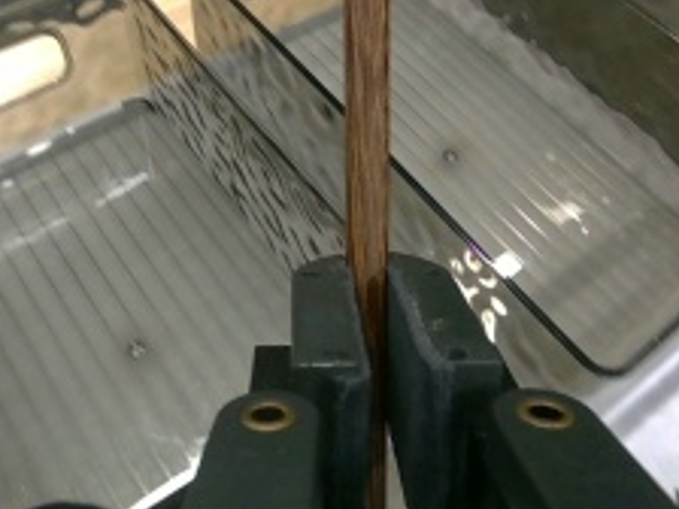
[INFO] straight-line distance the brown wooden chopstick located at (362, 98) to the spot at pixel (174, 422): 7.8 inches
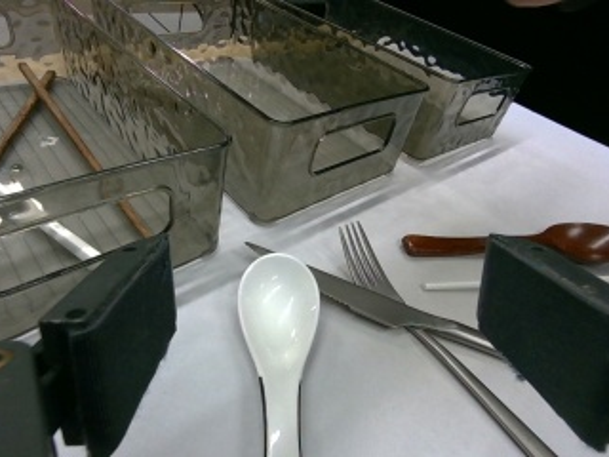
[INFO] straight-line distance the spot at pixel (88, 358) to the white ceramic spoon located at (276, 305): 6.2 inches
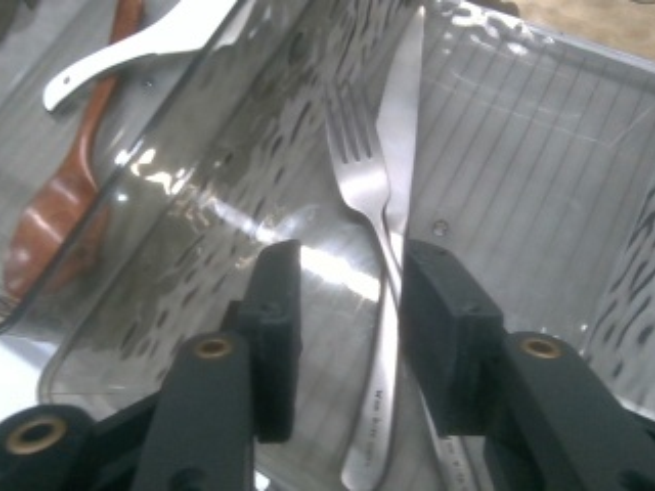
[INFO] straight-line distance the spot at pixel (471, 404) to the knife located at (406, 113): 7.0 inches
